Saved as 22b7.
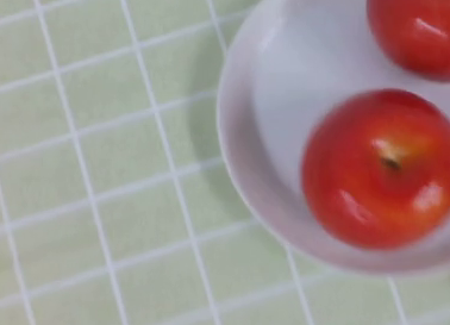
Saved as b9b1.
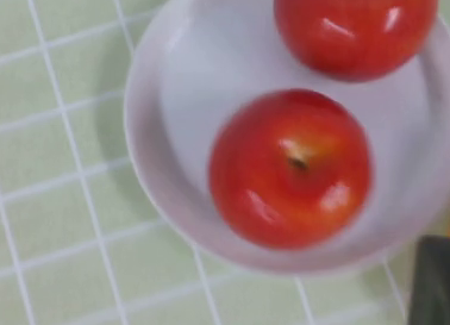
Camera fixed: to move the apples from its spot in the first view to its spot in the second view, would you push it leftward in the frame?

yes

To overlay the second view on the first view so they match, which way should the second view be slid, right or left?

right

